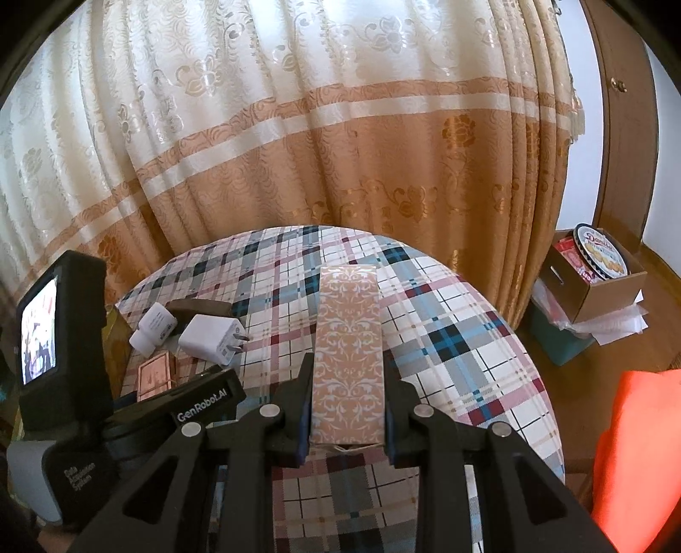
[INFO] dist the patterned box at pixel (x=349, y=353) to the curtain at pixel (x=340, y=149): 36.5 cm
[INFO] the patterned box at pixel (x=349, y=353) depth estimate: 9.6 cm
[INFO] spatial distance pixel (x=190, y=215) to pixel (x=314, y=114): 26.7 cm
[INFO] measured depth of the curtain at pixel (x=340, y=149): 36.4 cm
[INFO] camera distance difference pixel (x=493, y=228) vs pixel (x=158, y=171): 15.6 cm
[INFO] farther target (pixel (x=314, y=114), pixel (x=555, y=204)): pixel (x=555, y=204)
